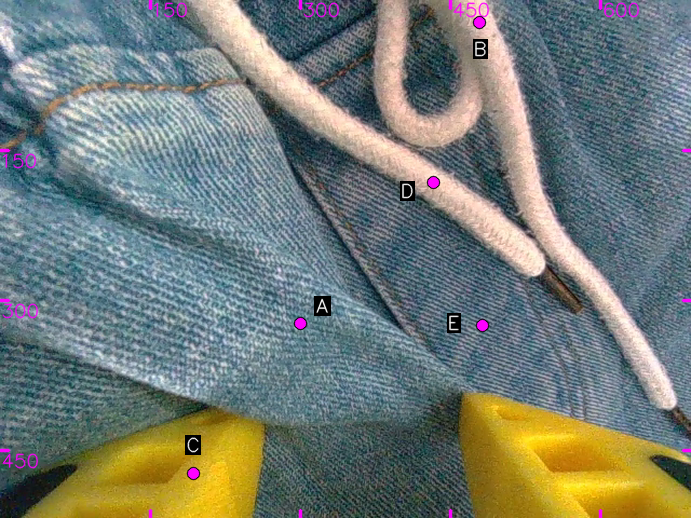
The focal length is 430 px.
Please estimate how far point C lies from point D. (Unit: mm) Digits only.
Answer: 65
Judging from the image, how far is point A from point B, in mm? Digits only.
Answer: 62
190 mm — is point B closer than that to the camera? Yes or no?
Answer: yes
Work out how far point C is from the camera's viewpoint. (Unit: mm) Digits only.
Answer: 61
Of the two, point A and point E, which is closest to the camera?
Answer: point A
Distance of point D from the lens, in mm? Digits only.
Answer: 84
